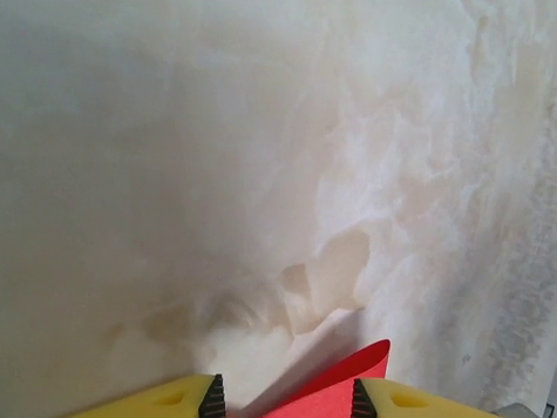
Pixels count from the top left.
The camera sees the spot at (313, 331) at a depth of 124 mm.
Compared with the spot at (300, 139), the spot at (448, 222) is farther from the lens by 79 mm.
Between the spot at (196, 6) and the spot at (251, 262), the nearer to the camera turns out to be the spot at (196, 6).
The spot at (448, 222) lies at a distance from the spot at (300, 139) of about 104 mm.
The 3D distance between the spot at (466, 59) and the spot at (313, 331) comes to 110 mm.
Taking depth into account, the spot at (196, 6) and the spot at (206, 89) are 13 mm apart.
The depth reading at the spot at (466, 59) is 163 mm.
